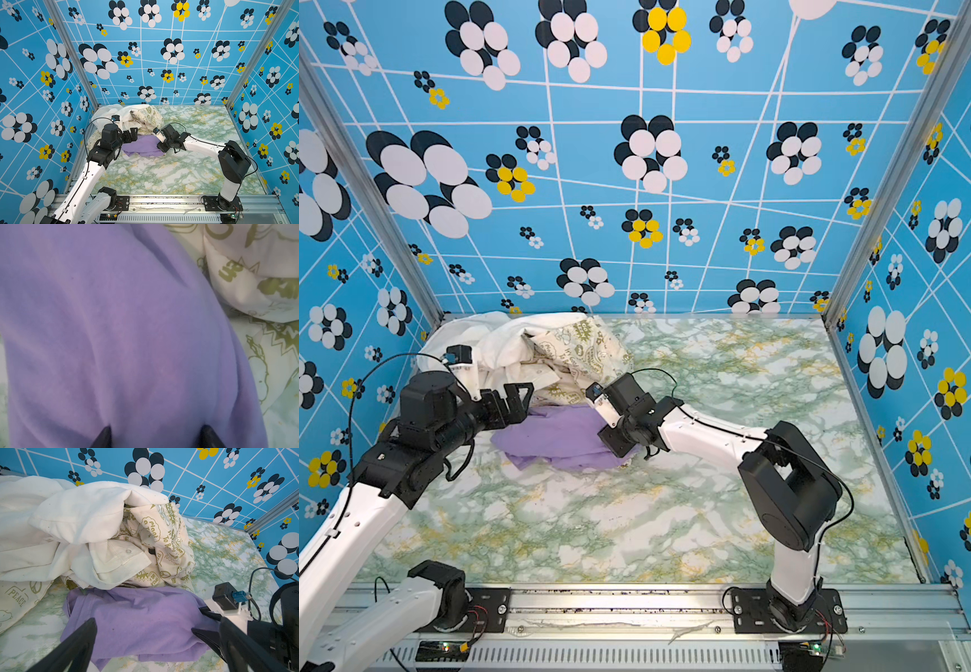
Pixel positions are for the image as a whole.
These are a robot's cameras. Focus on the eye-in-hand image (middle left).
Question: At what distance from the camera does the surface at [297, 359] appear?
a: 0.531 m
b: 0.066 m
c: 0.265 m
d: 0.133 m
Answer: d

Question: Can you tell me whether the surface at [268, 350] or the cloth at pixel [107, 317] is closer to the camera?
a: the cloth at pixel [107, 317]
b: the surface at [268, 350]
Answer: a

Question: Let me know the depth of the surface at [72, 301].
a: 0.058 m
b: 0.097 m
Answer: b

